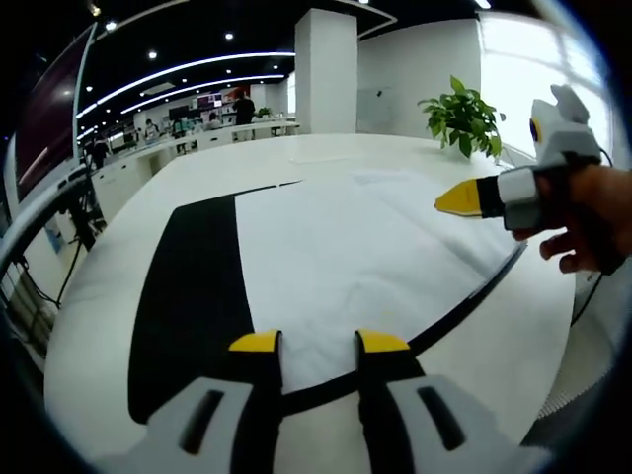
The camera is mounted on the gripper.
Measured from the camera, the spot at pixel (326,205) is 26.5 cm away.
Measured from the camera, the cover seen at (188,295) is 14.5 cm away.
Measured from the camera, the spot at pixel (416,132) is 239.0 cm away.
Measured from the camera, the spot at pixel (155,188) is 41.0 cm away.
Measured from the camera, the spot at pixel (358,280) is 15.8 cm away.
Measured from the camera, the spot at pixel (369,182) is 33.2 cm away.
